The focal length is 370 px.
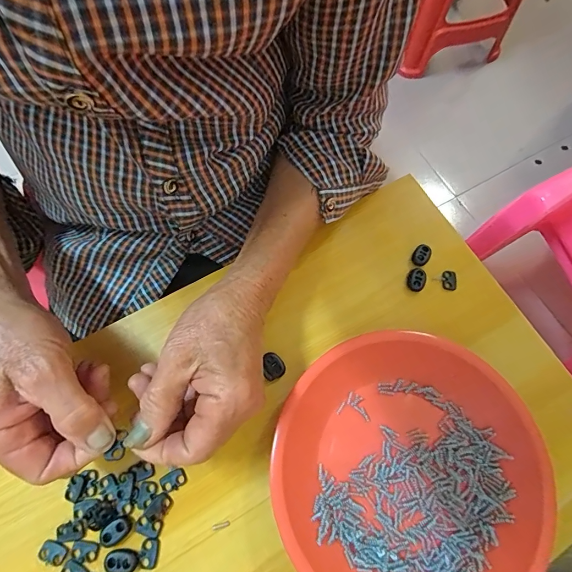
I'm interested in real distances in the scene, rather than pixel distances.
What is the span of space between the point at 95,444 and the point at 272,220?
0.626 ft

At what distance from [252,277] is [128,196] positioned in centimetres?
12.1

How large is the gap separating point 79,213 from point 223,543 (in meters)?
0.284

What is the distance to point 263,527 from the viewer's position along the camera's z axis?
26.6 centimetres

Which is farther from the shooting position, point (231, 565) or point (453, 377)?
point (453, 377)

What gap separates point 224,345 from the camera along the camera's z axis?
227 millimetres

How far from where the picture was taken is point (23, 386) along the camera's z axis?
0.208 meters

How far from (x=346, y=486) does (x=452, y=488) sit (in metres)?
0.079

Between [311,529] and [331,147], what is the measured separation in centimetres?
29.0

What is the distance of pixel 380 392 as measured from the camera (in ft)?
0.979

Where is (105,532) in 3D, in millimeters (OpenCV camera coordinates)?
(-126, 172, 259)

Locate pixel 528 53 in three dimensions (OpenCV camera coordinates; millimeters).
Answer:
(743, -711, 1131)

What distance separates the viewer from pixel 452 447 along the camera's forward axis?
0.283m

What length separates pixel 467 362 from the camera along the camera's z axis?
0.290m

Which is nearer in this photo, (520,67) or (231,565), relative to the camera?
(231,565)

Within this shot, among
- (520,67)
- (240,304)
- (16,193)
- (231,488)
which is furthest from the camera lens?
(520,67)

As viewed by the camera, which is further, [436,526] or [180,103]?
[436,526]

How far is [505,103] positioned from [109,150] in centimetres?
128.7

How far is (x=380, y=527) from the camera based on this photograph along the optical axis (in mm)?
265

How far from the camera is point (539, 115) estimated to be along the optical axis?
1.058 m

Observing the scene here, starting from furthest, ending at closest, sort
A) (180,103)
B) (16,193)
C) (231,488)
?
(16,193) > (231,488) > (180,103)

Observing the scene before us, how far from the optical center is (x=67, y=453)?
222 millimetres

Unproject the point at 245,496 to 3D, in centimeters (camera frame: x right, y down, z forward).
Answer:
(-3.0, 15.5, 27.3)
